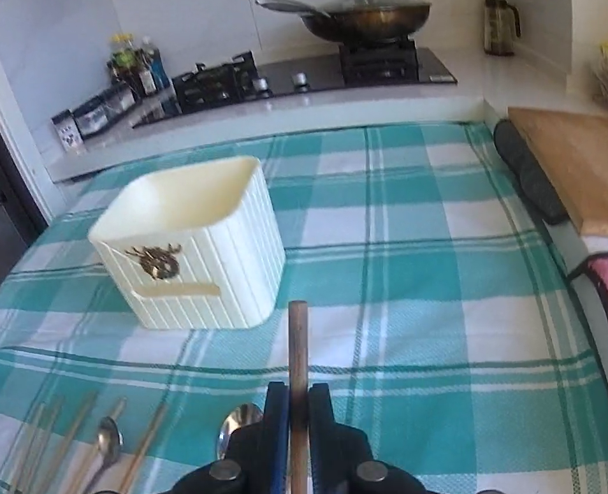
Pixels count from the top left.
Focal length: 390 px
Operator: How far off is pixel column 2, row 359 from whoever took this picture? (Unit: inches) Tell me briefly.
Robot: The distance from the camera to pixel column 2, row 359 is 15.5 inches.
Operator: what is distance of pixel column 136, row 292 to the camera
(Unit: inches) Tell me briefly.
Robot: Pixel column 136, row 292 has a depth from the camera of 14.3 inches.
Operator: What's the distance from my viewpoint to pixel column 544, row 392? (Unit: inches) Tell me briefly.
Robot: Pixel column 544, row 392 is at a depth of 10.0 inches.
